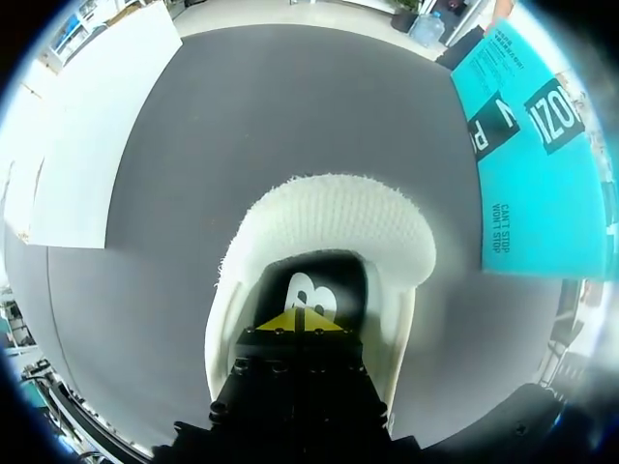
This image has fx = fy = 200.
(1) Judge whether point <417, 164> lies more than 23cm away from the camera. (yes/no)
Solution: No.
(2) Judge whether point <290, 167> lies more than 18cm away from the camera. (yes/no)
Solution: No.
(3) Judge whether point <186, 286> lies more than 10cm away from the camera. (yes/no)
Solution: Yes.
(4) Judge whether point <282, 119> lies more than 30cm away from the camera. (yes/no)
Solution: No.
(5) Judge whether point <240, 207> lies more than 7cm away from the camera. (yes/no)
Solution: Yes.
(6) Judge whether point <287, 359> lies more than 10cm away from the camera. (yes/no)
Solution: No.
